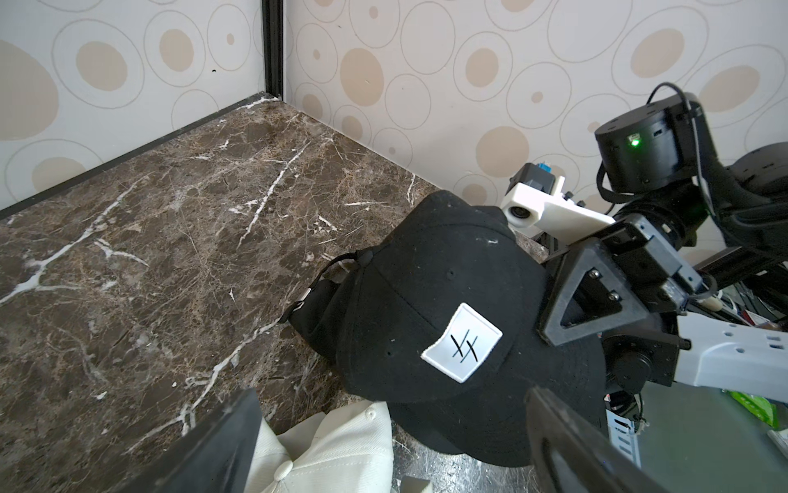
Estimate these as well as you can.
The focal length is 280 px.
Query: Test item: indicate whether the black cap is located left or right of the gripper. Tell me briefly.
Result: Hmm, right.
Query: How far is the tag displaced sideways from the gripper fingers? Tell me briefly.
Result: Estimate: 2.0 inches to the right.
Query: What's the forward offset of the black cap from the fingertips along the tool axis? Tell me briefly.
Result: Approx. 4.3 inches.
